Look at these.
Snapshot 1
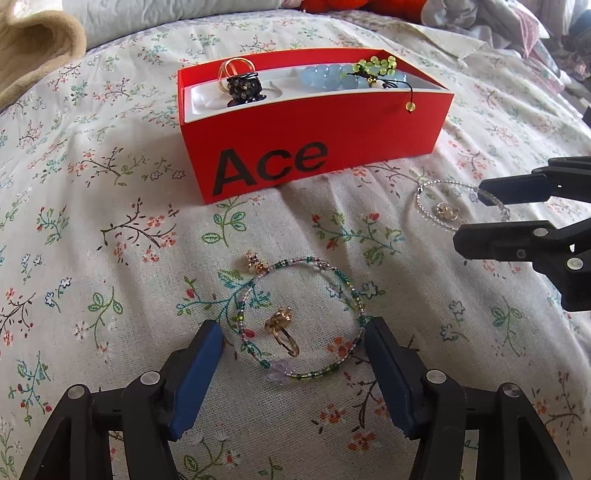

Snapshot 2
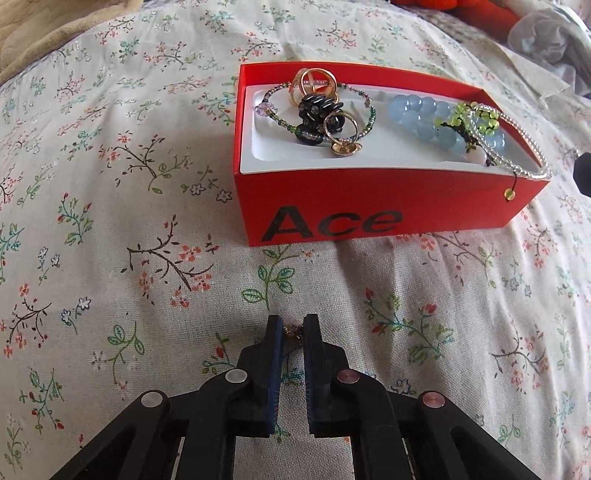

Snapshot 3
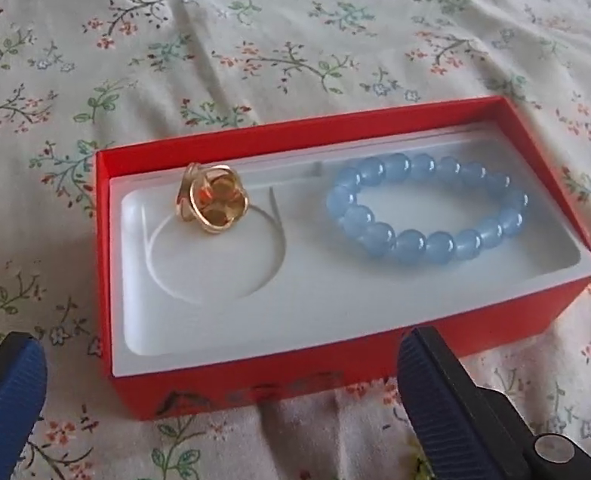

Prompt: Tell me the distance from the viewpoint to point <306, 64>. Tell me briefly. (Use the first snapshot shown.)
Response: Looks like 183 mm.

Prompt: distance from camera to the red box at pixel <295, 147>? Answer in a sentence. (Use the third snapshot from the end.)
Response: It's 147 mm away.

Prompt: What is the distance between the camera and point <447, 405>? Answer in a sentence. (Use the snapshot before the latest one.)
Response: It's 61 mm away.

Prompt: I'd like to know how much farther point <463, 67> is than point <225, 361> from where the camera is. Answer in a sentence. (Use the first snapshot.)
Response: Point <463, 67> is farther by 256 mm.

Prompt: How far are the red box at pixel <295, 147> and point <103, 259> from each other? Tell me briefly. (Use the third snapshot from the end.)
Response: roughly 130 mm

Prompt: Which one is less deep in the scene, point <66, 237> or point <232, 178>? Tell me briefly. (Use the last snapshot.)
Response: Looks like point <232, 178>.

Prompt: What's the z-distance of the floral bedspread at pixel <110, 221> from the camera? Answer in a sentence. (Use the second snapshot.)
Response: That's 138 mm.

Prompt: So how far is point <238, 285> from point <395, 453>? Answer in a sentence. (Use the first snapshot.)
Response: My estimate is 108 mm.

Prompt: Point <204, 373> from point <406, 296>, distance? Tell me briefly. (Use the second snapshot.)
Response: Roughly 107 mm.

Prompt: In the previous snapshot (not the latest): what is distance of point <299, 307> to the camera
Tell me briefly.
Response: Maybe 131 mm.

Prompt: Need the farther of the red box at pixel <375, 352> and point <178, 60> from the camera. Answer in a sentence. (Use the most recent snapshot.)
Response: I think point <178, 60>.

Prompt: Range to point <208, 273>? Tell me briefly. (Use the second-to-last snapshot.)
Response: Close to 133 mm.

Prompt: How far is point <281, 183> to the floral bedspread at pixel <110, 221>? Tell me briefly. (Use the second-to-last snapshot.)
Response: About 116 mm, straight-line.

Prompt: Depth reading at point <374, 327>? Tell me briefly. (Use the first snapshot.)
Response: Depth: 100 mm.

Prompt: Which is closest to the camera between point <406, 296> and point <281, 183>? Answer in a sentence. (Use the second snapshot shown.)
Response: Point <281, 183> is nearer the lens.

